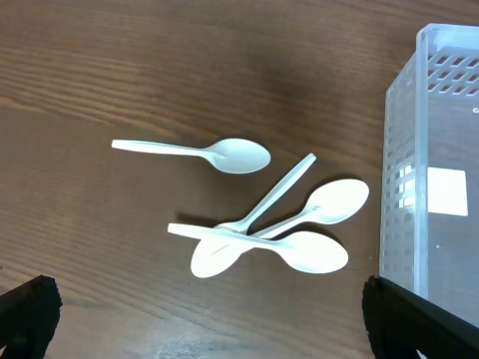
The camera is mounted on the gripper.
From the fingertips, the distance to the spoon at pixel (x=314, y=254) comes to 24 cm.
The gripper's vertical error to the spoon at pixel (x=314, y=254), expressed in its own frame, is 13 cm down.
